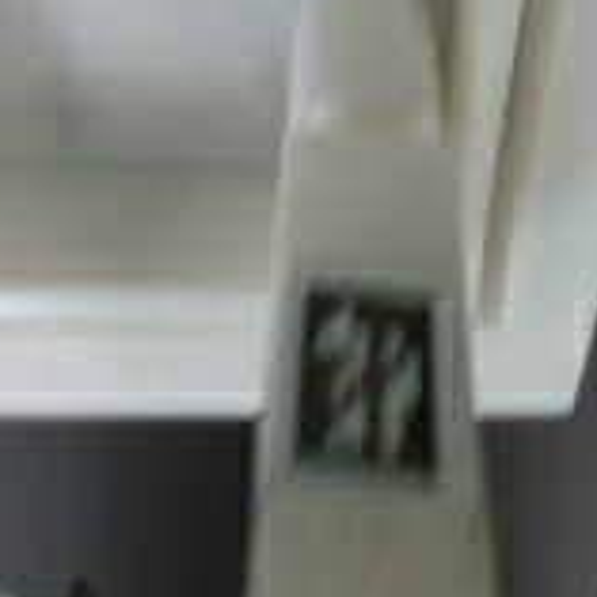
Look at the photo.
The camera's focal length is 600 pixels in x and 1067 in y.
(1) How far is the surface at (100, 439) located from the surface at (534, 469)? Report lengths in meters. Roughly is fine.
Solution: 0.16 m
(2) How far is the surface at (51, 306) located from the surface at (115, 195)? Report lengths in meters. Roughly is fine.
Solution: 0.02 m
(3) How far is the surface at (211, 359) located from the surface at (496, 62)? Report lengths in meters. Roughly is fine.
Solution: 0.08 m
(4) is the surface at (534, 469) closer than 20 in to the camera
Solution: yes
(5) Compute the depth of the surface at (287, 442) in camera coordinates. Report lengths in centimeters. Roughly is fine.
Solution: 8 cm
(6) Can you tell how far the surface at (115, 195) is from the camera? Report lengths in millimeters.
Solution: 155 mm
